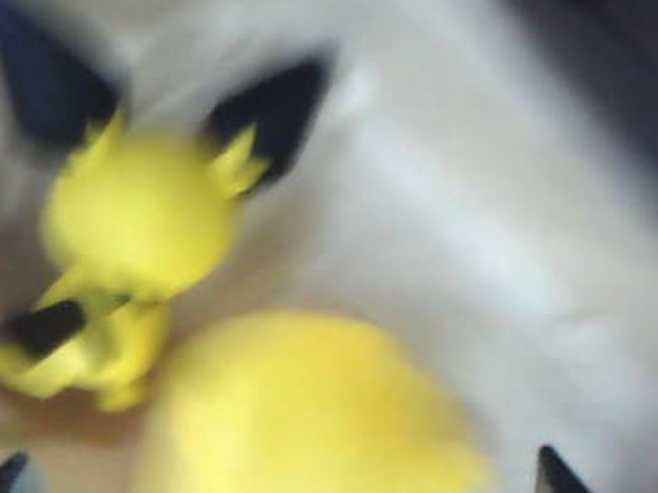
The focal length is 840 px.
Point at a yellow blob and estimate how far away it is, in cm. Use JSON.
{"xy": [298, 442], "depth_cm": 14.0}
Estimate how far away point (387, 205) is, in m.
0.174
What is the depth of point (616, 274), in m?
0.170
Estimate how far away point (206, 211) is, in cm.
15.1
